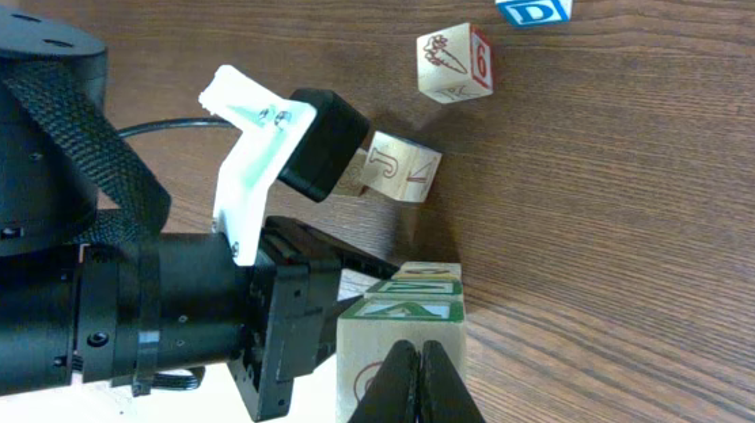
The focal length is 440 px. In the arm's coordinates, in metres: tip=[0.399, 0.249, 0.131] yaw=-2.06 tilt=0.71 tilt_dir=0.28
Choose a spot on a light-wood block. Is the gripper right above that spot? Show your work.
Light-wood block: pixel (399, 170)
Where the gripper would land: (564, 290)
Offset right in the picture ≈ -0.078 m
Offset up in the picture ≈ 0.061 m
Picture right, in the arm's axes = (cos(yaw), sin(yaw)) = (cos(-2.06), sin(-2.06)) = (-0.470, -0.883)
Picture up, in the arm's axes = (-sin(yaw), cos(yaw)) = (0.883, -0.470)
Move = offset right · picture right + offset up · picture up = -0.078 · (-0.470, -0.883) + 0.061 · (0.883, -0.470) = (0.091, 0.040) m
New position = tip + move = (0.399, 0.249) + (0.091, 0.040) = (0.490, 0.289) m
Length of the move = √(0.091² + 0.040²) = 0.099 m
Lined up (within 0.02 m)? 0.099 ≥ 0.02, so no
